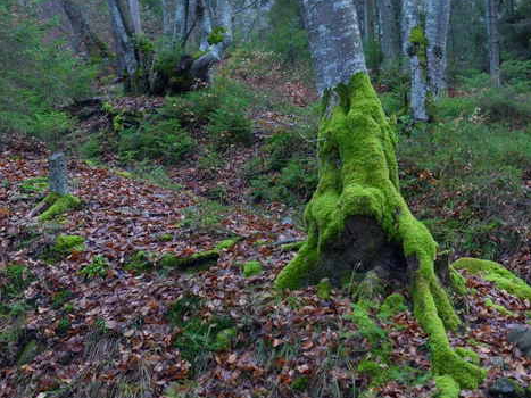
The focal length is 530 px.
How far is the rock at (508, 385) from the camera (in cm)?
431.6
